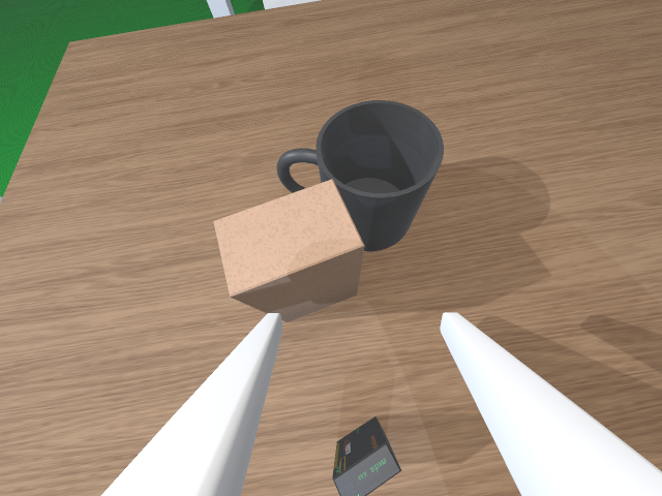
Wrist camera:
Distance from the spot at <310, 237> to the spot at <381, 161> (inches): 5.7 inches
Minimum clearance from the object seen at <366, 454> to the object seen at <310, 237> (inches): 3.3 inches
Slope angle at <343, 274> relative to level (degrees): 90°
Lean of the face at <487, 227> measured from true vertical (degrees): 90°
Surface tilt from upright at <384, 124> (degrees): 0°
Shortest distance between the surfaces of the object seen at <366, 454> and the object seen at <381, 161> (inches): 4.9 inches
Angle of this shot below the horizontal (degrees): 67°
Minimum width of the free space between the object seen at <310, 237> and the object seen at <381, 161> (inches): 0.4 inches
